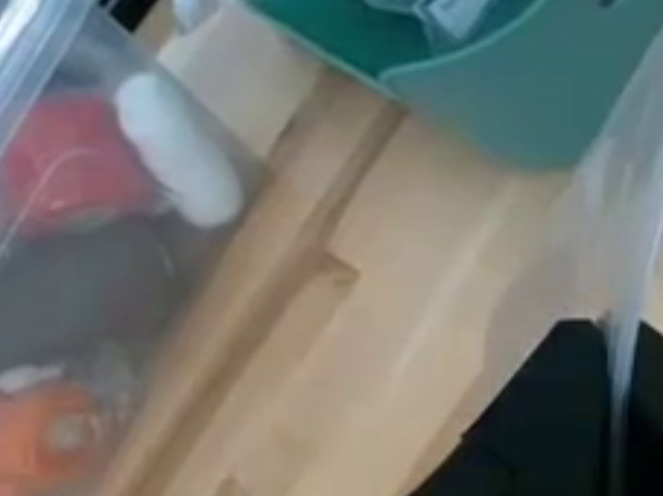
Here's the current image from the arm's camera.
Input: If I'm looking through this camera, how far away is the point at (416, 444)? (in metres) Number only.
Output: 0.384
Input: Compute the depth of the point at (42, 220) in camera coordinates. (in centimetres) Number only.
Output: 39.9
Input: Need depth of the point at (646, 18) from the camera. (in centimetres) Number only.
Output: 33.5
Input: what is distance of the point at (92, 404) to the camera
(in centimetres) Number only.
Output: 44.9
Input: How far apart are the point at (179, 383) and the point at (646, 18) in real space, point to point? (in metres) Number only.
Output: 0.264
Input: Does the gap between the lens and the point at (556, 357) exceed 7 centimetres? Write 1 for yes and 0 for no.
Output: 1
